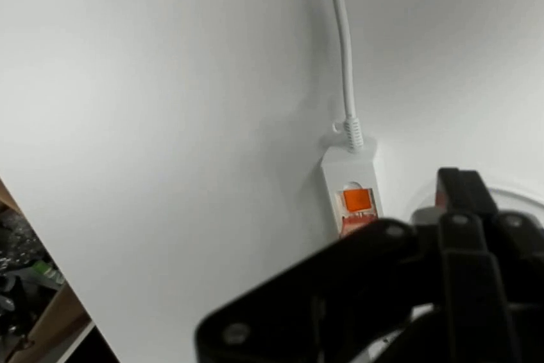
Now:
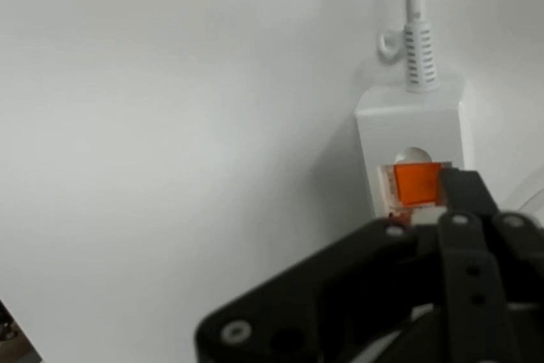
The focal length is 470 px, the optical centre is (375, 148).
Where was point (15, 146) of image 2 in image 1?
[101, 189]
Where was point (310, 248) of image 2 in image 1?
[295, 243]
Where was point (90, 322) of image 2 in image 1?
[142, 306]
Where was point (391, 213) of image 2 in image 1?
[344, 216]
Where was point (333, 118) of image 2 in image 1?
[307, 165]
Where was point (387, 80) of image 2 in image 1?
[338, 141]
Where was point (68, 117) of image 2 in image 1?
[140, 170]
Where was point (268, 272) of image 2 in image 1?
[268, 260]
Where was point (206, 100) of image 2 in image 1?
[230, 157]
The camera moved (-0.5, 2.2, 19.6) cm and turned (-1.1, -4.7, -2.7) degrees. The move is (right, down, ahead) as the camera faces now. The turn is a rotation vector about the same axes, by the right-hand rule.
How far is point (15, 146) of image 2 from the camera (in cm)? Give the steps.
Same point in image 1: (101, 189)
Lens distortion: small
With the camera's turn undone = (101, 189) rotated by (1.1, 4.7, 2.7) degrees = (149, 167)
Shift in x = 149 - 15 = 134 px
Pixels from centre = 149 - 375 = -226 px
Depth = (focal length · move right - pixels from centre · move ahead) / shift = (470 · (-0.5) - (-226) · 19.6) / 134 = (-235 - (-4429.6)) / 134 = 4194.6 / 134 = 31.3 cm
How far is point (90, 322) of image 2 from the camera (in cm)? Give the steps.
Same point in image 1: (142, 306)
Lens distortion: small
With the camera's turn undone = (142, 306) rotated by (1.1, 4.7, 2.7) degrees = (183, 281)
Shift in x = 183 - 90 = 93 px
Pixels from centre = 183 - 375 = -192 px
Depth = (focal length · move right - pixels from centre · move ahead) / shift = (470 · (-0.5) - (-192) · 19.6) / 93 = (-235 - (-3763.2)) / 93 = 3528.2 / 93 = 37.9 cm
